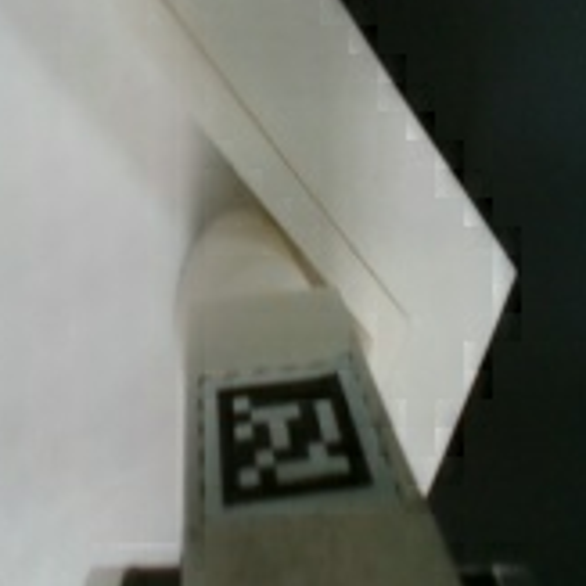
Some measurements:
So how far away from us is the spot at (x=70, y=411) in this picture? Report lengths in centimeters.
Somewhere near 14.1 cm.
Determine the distance from the spot at (x=138, y=257) to the spot at (x=95, y=422). Report lengths in centimeters.
About 2.7 cm, straight-line.
What's the camera's distance to the spot at (x=490, y=257)? Report lengths in centimeters.
Close to 13.8 cm.
Work out how far the spot at (x=185, y=5) is from the spot at (x=131, y=303). Report lengths in centimeters.
That's roughly 5.1 cm.
Please tell me the depth of the spot at (x=131, y=303) as seen from the camera. Report lengths in centimeters.
I'd say 14.2 cm.
Report the depth value at the spot at (x=95, y=422). Report lengths in centimeters.
14.4 cm from the camera.
Please tell me the depth of the spot at (x=508, y=80) as seen from the camera. Report lengths in centimeters.
16.5 cm from the camera.
